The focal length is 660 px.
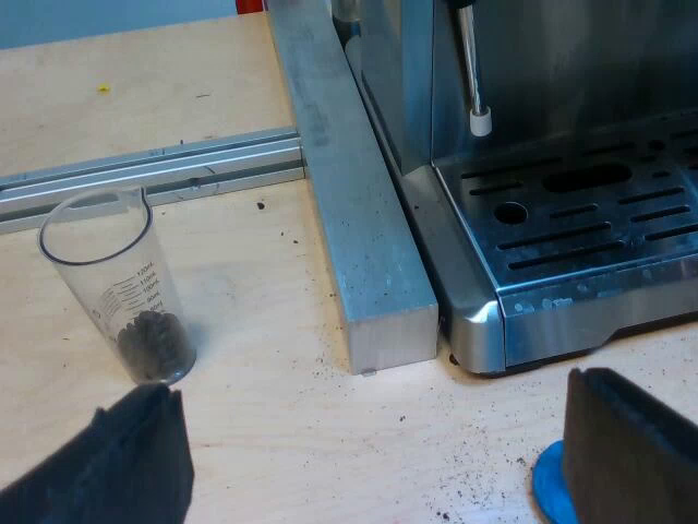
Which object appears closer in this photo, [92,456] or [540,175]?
[92,456]

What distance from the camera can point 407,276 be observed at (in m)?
0.36

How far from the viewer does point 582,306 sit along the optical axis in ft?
1.13

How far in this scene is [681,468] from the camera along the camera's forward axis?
0.269 ft

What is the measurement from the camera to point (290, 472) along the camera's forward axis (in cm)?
34.8

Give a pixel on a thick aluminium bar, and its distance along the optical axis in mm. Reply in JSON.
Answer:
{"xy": [353, 209], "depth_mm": 404}

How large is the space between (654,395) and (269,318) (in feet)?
0.74

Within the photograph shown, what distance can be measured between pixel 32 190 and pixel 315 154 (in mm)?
203

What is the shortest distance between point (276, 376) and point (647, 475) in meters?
0.31

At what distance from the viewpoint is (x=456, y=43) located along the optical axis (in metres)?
0.36

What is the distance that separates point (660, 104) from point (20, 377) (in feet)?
1.42

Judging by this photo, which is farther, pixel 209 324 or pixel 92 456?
pixel 209 324

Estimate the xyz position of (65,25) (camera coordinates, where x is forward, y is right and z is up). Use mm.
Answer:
(920, -403, 349)

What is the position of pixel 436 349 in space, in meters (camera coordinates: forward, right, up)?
(0.382, 0.046, -0.041)

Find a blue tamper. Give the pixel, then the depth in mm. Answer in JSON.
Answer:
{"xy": [554, 486], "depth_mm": 321}

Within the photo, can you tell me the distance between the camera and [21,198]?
1.521ft

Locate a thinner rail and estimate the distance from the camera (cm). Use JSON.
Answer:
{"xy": [153, 175], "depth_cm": 47.2}

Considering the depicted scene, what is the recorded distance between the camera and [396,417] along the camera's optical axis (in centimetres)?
36.5

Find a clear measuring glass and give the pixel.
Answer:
(118, 285)

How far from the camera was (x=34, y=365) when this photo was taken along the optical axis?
0.40m

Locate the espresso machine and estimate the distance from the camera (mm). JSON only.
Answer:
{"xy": [567, 209], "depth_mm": 385}

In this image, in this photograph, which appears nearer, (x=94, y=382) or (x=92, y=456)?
(x=92, y=456)
